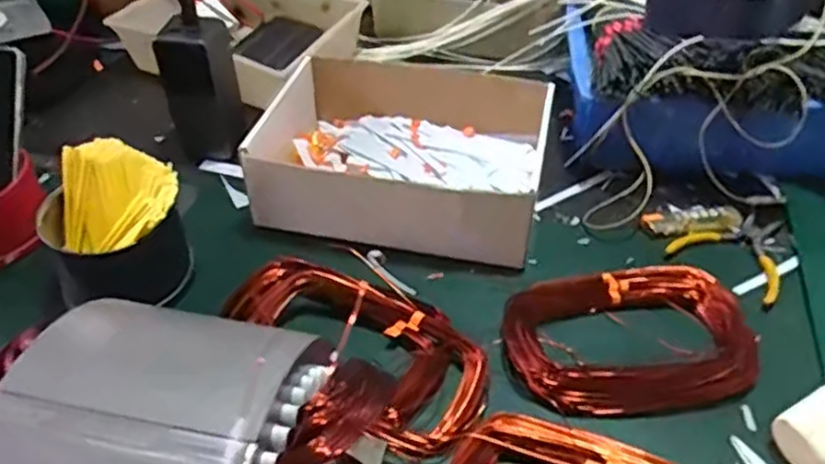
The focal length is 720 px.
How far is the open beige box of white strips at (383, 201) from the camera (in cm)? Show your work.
Endpoints: (238, 146), (537, 197)
Actual span ≈ 27.2 cm
Span in pixels = sqrt((537 - 238)^2 + (197 - 146)^2) = 303 px
Depth = focal length * actual span / span in pixels = 720 * 27.2 / 303 = 64.6 cm
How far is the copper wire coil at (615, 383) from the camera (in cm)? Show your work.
Endpoints: (511, 368), (757, 334)
Actual span ≈ 18.1 cm
Span in pixels = sqrt((757 - 511)^2 + (368 - 334)^2) = 248 px
Depth = focal length * actual span / span in pixels = 720 * 18.1 / 248 = 52.5 cm
